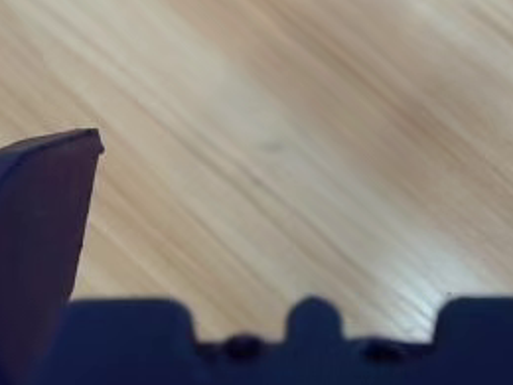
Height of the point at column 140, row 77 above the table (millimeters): 0
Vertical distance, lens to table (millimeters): 299
